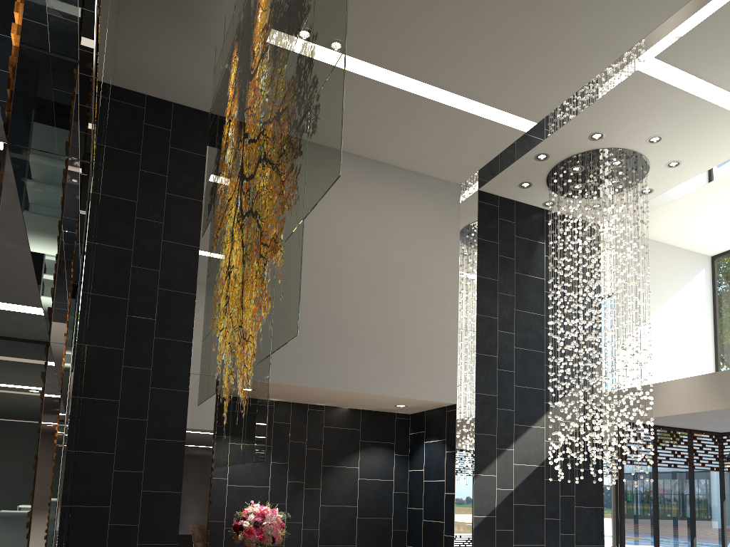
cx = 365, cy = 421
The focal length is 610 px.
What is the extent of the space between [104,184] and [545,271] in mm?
6073

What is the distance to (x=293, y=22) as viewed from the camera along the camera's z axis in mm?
3411

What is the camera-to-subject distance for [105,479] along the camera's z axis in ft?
21.0

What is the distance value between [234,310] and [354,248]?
13.3 feet

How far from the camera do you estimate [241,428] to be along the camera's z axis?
372 centimetres

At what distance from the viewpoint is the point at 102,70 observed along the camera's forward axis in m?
2.41

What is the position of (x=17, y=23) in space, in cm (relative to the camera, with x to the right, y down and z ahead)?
(-100, -114, 176)

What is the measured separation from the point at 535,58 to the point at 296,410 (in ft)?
16.7

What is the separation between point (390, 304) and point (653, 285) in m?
4.96

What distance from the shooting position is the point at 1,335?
2.30 m

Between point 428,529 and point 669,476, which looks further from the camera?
point 669,476

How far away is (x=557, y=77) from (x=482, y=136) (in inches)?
48.3

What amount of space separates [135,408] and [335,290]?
2806 millimetres

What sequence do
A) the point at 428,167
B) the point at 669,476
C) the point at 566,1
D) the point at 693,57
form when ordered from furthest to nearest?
the point at 669,476 → the point at 428,167 → the point at 693,57 → the point at 566,1

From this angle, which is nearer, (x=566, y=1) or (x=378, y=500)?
(x=566, y=1)

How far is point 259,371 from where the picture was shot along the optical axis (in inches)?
135

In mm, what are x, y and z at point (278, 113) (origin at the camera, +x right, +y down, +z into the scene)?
(-500, -1776, 3547)

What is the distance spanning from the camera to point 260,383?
11.1 feet

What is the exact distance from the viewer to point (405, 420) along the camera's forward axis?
942cm

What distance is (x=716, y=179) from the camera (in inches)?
327

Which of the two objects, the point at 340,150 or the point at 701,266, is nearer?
the point at 340,150

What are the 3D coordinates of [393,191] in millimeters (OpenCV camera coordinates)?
(386, -3063, 8212)

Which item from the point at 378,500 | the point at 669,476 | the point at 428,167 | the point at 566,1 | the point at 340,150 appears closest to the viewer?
the point at 340,150
